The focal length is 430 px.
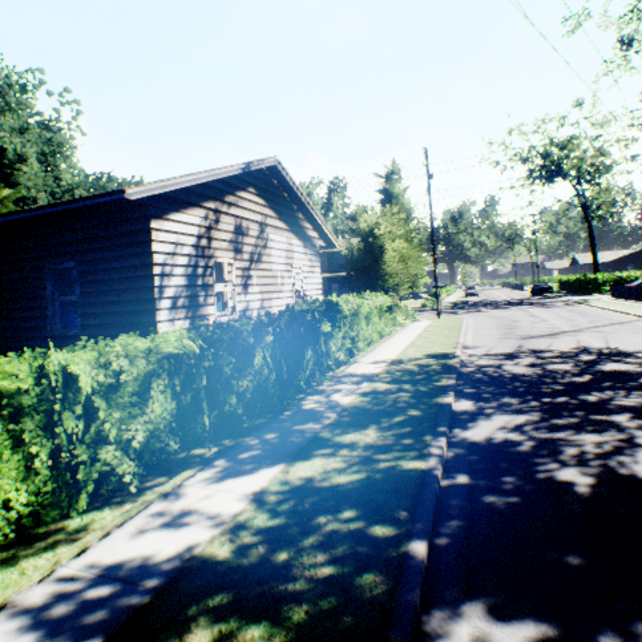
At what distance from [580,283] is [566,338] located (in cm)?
4080

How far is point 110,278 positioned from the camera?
28.1 ft

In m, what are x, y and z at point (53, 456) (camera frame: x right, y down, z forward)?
(-3.41, 1.70, 5.32)

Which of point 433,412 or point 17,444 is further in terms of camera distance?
point 433,412

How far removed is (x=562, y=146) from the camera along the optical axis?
4718 centimetres

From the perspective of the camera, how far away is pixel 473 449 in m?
7.01

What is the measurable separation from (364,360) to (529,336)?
8674mm

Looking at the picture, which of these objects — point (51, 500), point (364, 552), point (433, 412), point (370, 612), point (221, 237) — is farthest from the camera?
point (221, 237)

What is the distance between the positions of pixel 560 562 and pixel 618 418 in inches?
196

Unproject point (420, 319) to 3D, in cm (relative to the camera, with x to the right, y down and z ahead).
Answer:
(681, -28, 3053)

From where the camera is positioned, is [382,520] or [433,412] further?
[433,412]

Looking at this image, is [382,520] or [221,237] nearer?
[382,520]

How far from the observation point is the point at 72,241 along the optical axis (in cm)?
884

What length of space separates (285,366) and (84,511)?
5302 millimetres

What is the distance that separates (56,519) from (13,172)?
1268 inches

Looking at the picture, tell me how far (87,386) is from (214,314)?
515 centimetres

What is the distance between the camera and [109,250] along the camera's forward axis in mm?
8511

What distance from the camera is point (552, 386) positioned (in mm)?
10668

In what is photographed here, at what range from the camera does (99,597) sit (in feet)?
12.3

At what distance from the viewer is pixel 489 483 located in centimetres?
589

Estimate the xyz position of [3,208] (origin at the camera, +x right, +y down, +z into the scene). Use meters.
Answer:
(-7.44, -2.65, 9.14)

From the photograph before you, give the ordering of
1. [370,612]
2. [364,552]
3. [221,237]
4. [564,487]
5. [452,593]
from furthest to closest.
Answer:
[221,237], [564,487], [364,552], [452,593], [370,612]

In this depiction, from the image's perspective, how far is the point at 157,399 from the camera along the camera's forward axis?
6.30 m
